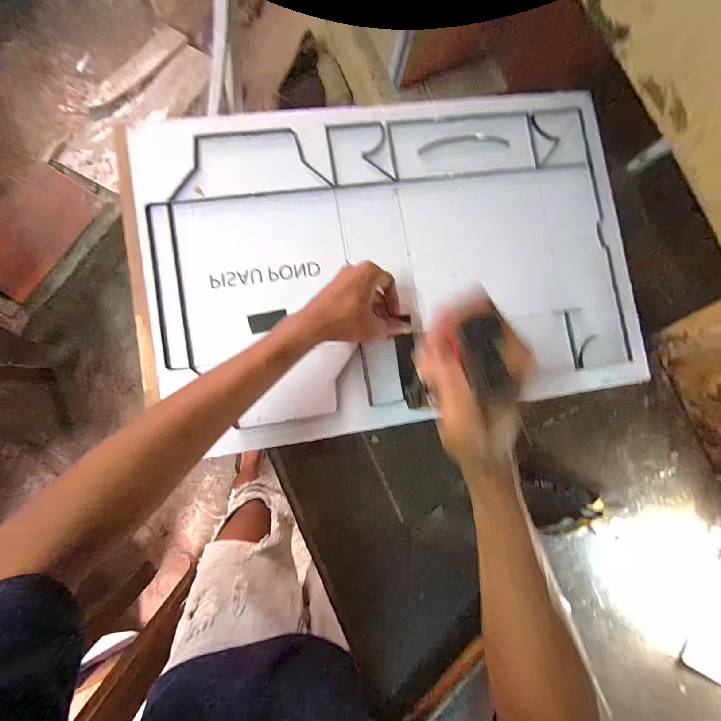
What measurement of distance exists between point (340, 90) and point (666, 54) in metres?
0.74

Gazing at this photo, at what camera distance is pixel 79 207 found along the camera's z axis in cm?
103.8

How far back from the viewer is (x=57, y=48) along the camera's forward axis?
3.910 feet

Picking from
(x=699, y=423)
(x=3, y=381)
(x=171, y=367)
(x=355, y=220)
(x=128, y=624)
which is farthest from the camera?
(x=128, y=624)

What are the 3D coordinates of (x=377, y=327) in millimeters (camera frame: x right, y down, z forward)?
(20, -40, 372)

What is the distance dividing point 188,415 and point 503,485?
0.23 meters

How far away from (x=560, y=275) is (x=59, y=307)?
4.419ft

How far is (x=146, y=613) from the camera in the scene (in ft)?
3.34

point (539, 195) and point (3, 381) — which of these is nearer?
point (539, 195)

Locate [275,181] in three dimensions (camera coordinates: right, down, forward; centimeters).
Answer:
(-10.8, -22.7, 38.8)

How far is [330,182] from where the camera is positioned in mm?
391

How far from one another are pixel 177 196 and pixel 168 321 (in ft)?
0.50

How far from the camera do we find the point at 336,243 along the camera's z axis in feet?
1.28

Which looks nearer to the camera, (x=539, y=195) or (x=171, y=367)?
(x=171, y=367)

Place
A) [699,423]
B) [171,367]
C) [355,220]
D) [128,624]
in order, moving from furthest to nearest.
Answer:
[128,624] → [355,220] → [171,367] → [699,423]

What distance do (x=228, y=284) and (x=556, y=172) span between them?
1.536 ft

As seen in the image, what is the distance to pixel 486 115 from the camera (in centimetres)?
43.4

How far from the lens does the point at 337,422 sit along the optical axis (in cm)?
37.1

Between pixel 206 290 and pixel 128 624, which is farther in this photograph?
pixel 128 624

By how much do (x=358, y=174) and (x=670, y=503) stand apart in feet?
2.05

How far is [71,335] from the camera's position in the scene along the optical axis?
1.03 metres

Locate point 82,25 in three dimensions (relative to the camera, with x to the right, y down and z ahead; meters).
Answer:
(-1.114, -1.342, 1.225)

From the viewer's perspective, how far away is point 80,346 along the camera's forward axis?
3.494ft
